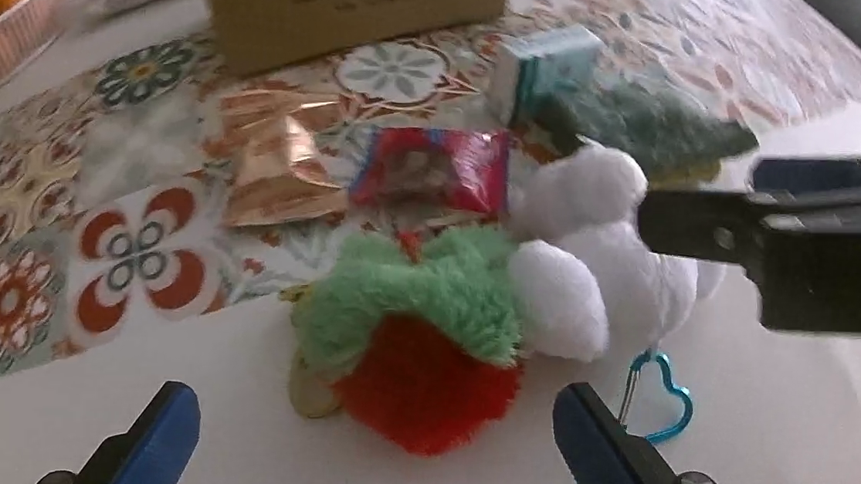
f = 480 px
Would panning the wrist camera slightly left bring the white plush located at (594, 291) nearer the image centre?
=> no
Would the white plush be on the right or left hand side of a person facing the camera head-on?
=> left
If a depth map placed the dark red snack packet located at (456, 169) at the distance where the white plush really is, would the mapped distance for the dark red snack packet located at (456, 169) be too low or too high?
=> too low
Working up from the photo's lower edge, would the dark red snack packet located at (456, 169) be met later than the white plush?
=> yes
